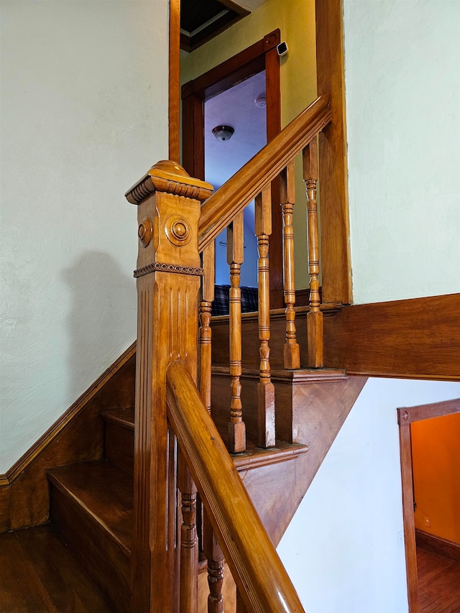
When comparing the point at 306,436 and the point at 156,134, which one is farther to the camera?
the point at 156,134

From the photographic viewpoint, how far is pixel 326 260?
1527 millimetres

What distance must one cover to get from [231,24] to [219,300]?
6.97 ft

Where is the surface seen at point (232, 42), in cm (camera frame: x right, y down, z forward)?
(2, -200, 325)

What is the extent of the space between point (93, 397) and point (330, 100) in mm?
1443

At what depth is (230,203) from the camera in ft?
3.63

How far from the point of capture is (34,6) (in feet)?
5.79

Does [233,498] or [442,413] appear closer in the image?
[233,498]

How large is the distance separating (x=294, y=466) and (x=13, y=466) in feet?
3.41

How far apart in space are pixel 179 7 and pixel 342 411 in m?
2.18

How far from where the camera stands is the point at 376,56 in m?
1.41

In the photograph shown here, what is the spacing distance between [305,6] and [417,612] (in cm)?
344

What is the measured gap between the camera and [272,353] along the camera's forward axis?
60.9 inches

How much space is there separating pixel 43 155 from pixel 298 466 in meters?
1.52

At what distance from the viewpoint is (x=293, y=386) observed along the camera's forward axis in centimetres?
124

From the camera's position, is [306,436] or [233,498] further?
[306,436]

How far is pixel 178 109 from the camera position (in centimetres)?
223

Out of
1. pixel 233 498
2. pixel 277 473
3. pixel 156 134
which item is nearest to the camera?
pixel 233 498

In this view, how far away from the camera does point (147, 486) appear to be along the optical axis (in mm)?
926

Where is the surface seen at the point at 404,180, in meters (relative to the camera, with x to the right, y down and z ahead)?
(0.53, -0.39, 1.31)

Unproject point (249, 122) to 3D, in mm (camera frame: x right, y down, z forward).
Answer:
(212, -1969, 4605)

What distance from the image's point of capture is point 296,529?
4.70 feet

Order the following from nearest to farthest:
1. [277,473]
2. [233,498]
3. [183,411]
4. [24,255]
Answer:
[233,498] < [183,411] < [277,473] < [24,255]
